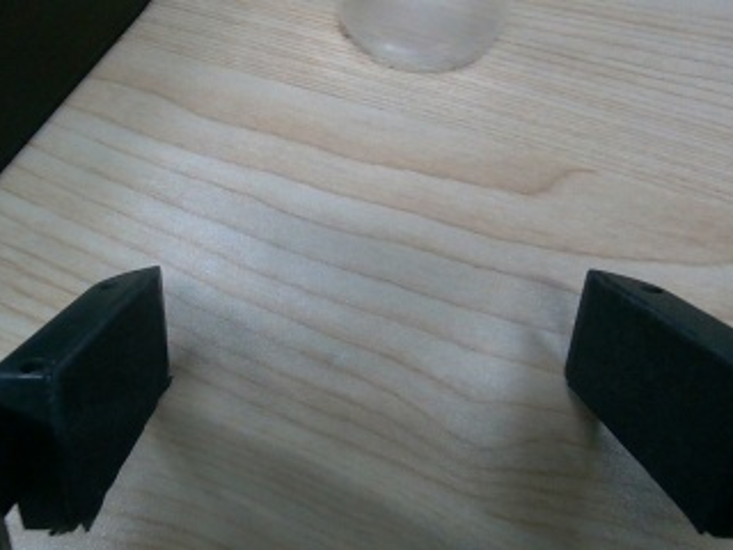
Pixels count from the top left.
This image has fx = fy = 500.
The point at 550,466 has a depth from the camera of 9.6 cm.
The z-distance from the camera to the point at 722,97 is 14.4 cm.
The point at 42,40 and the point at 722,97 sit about 17.8 cm from each other.
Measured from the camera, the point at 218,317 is 10.4 cm away.
